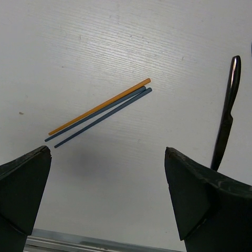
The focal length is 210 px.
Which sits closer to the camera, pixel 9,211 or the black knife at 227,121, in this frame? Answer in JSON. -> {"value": "pixel 9,211"}
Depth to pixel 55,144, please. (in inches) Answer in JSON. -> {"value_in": 13.5}
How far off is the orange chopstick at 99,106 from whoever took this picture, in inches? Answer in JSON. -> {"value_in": 13.2}
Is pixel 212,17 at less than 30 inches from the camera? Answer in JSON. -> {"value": true}
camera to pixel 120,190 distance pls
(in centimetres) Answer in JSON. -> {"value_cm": 37.0}
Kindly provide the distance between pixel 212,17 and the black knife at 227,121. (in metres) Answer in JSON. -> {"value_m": 0.168}
